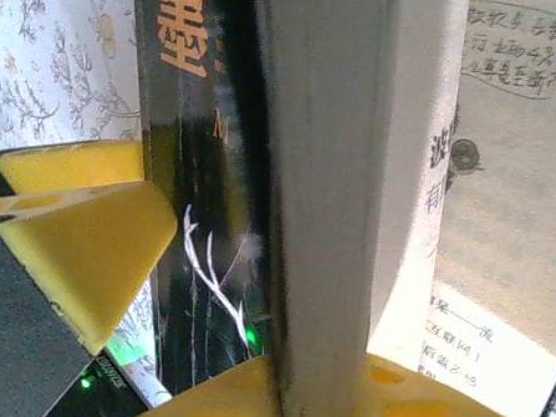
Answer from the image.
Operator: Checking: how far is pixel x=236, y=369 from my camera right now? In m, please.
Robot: 0.086 meters.
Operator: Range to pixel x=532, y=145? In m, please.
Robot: 0.087 meters.
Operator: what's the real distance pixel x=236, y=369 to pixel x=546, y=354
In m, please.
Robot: 0.063 meters.
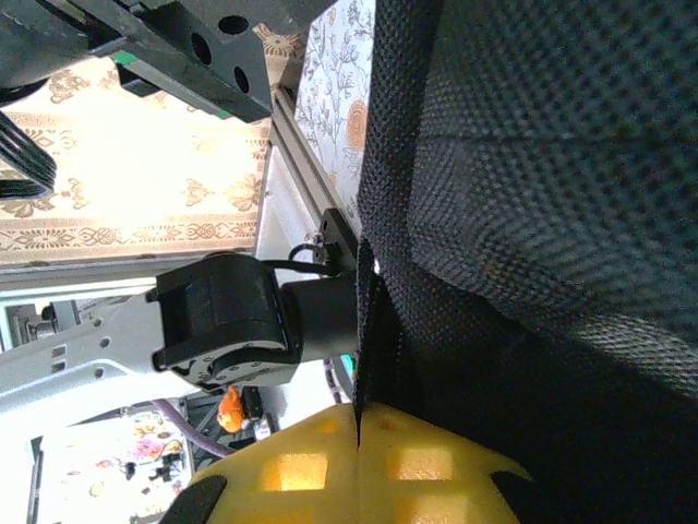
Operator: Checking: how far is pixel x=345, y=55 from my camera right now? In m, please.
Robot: 0.350 meters.
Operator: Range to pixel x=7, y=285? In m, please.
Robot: 0.520 meters.
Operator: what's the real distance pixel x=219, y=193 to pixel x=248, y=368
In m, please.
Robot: 0.385 meters.
